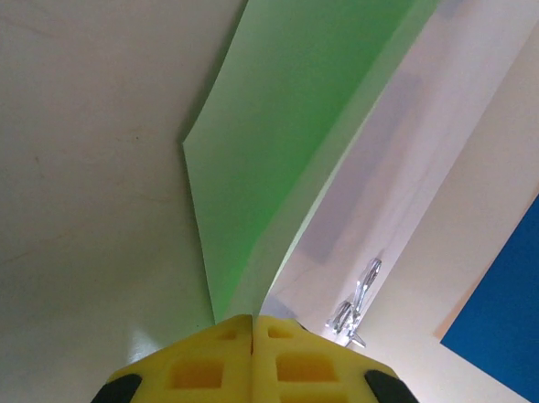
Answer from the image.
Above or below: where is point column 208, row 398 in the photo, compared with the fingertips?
below
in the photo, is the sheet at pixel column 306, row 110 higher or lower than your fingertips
higher
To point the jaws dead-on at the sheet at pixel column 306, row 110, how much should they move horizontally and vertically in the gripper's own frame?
right 1.3 centimetres, then up 5.3 centimetres
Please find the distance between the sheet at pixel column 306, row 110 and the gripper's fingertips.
around 5.9 centimetres
